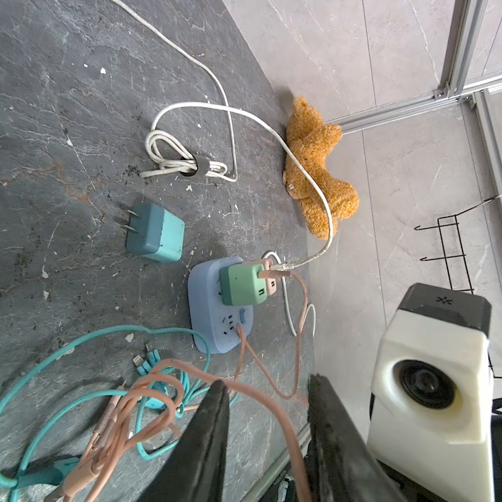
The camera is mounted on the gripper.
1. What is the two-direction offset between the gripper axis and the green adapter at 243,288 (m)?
The gripper should go 0.028 m to the left and 0.097 m down.
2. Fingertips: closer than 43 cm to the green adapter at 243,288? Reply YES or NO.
YES
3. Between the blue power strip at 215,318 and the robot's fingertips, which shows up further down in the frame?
The robot's fingertips are further down in the frame.
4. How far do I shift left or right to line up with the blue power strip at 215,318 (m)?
About 0.058 m to the left.
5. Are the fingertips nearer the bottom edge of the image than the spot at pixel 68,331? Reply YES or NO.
YES.
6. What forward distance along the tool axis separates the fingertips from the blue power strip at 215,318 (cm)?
Roughly 17.5 cm.
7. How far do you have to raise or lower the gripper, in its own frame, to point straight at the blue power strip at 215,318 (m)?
Shift 0.124 m down.
